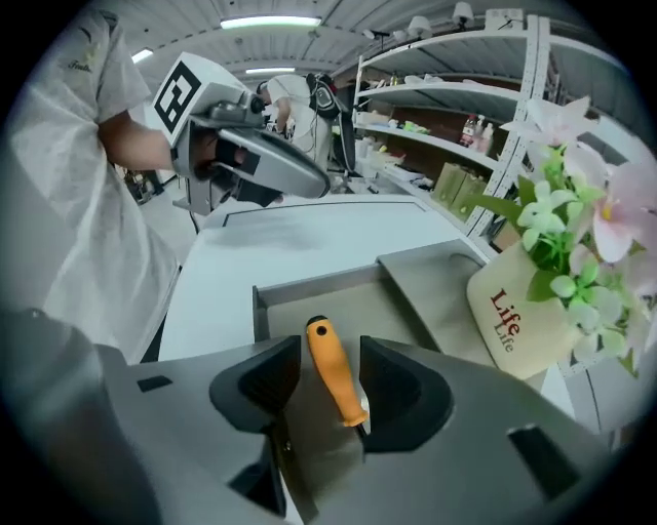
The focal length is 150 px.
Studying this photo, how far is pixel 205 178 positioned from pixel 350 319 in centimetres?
20.8

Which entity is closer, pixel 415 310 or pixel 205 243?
pixel 415 310

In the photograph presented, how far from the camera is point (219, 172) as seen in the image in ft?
0.419

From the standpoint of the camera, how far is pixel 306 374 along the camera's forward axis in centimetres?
11.9

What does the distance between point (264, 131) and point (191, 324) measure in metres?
0.229

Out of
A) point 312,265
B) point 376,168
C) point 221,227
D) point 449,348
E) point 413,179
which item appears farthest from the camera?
point 376,168

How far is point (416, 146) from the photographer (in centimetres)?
143.5

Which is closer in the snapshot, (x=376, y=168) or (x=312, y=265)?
(x=312, y=265)

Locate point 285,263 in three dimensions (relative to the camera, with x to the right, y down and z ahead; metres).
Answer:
(-0.061, 0.001, 0.209)

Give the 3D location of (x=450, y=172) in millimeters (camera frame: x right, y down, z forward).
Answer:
(778, -581, 772)

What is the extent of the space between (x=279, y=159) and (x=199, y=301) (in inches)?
7.16

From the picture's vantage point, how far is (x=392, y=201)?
1.323ft

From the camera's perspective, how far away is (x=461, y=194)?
2.463 feet

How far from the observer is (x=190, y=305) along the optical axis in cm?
14.8

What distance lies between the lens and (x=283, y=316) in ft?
0.513

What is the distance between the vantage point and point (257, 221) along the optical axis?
0.906 ft

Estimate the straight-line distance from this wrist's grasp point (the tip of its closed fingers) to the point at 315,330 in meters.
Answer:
0.021

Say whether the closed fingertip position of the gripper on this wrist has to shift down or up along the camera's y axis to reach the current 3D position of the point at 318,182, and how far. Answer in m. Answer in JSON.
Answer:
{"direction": "up", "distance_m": 0.122}

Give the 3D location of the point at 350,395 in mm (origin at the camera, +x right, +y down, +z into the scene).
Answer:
(16, 103, 97)

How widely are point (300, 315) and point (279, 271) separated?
2.72 inches

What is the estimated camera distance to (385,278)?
0.200 meters

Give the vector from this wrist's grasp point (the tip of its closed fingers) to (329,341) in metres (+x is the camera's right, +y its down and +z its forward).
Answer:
(0.006, 0.014, 0.014)

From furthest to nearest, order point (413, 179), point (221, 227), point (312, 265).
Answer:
1. point (413, 179)
2. point (221, 227)
3. point (312, 265)

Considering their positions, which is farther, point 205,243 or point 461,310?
point 205,243

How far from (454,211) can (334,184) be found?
1.746m

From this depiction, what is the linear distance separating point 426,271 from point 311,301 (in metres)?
0.134

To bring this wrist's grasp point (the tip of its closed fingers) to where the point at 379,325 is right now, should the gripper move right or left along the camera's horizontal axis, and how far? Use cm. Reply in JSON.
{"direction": "right", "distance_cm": 6.1}
